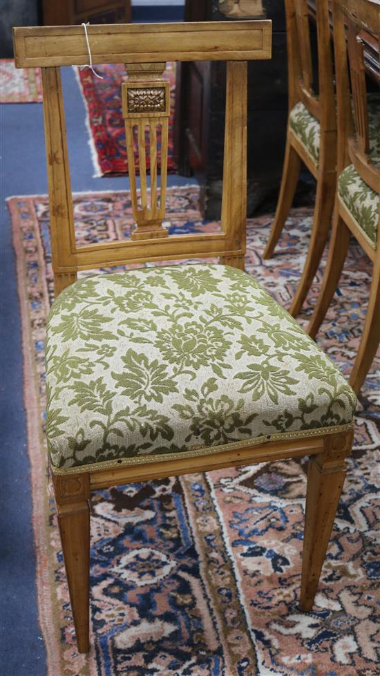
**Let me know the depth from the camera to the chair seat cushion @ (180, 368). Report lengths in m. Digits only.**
1.88

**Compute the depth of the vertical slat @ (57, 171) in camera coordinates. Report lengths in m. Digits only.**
2.05

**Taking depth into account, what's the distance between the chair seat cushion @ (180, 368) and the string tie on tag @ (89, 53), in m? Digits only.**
0.57

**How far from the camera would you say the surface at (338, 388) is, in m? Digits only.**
1.89

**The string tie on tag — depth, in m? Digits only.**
2.01

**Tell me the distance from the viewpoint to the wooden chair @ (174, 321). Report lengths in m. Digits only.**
1.99

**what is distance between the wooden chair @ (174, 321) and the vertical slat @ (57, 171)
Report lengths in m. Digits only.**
0.33

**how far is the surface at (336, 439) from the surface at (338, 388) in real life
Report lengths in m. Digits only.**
0.09

